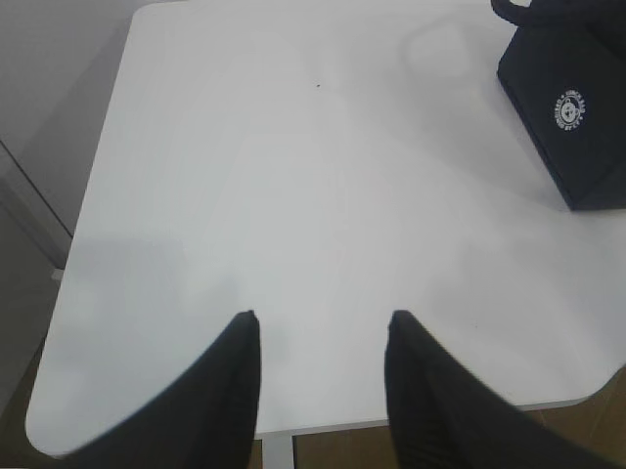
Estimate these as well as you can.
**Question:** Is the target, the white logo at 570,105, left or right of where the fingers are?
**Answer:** right

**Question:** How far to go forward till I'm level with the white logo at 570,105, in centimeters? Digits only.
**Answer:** 33.4

